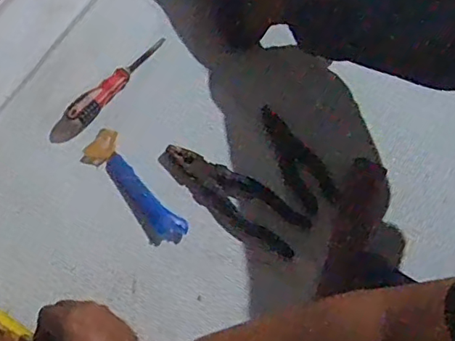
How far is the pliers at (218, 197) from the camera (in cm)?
66.8
